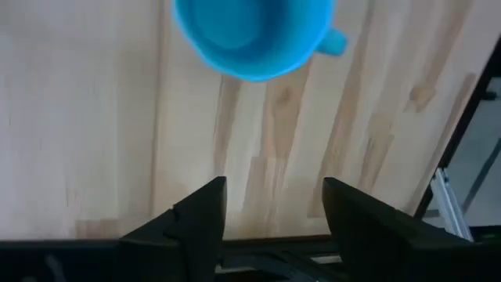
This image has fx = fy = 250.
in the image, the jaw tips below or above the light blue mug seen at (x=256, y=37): Below
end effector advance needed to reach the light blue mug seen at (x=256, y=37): 14 centimetres
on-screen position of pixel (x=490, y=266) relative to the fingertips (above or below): Below
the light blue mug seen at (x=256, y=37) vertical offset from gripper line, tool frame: Up by 7 centimetres
